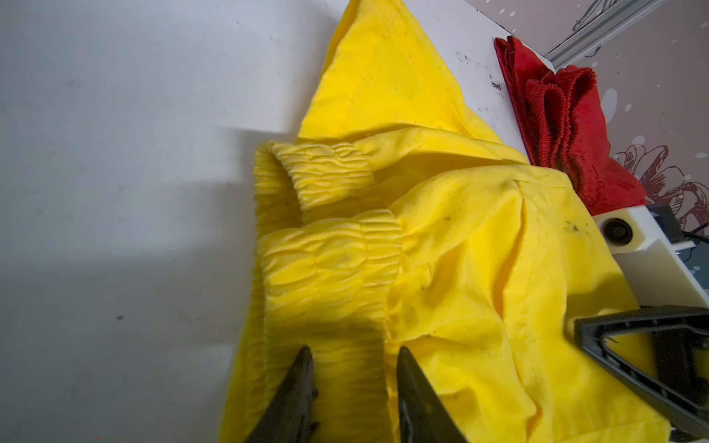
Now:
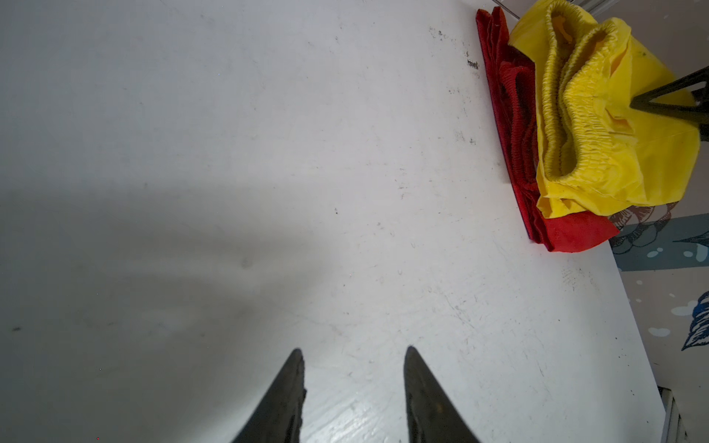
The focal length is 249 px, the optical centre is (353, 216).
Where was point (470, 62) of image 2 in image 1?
[493, 84]
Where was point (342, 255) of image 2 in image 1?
hidden
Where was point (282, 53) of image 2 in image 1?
hidden
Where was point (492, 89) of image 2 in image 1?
[516, 108]
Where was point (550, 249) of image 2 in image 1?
hidden
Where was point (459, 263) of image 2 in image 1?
hidden
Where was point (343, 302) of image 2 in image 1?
hidden
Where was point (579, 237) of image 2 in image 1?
hidden
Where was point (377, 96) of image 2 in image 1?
hidden
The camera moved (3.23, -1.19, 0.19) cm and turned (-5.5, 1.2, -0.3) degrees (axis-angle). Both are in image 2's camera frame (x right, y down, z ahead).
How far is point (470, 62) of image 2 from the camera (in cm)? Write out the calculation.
Same point in image 1: (493, 84)
Lens distortion: small, but non-square pixels can throw off triangulation
Depth ≈ 31.4 cm
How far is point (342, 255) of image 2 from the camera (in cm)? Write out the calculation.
Same point in image 1: hidden, so can't triangulate
Depth ≈ 15.5 cm
